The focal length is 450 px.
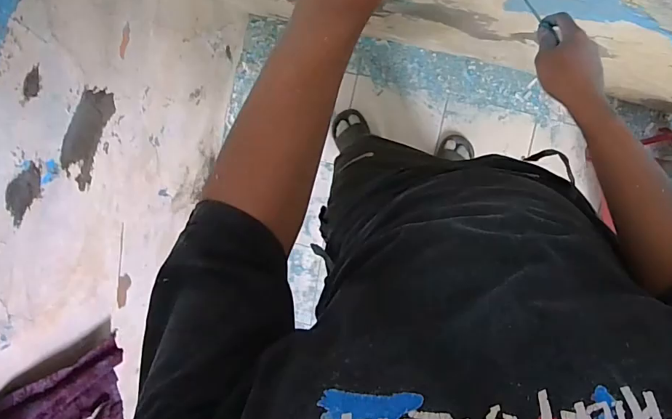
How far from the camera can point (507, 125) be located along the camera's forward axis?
53.36 inches

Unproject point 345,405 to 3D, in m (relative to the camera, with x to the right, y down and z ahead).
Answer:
(0.000, 0.100, 0.214)

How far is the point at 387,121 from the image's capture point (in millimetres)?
1432

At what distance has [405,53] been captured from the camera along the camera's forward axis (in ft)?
4.52

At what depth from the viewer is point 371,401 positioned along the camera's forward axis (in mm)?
213

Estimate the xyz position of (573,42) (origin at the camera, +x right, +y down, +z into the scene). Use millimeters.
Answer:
(259, -183, 418)

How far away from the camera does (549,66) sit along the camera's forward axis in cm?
43.0

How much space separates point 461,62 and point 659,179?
1.12m

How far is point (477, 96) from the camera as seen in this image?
1.37 m

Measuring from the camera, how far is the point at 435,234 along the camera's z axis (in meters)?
0.33

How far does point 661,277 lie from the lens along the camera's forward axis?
31.5 centimetres

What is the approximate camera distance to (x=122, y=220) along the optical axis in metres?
1.05

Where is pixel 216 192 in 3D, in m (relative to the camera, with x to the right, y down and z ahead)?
(-0.093, -0.011, 0.338)
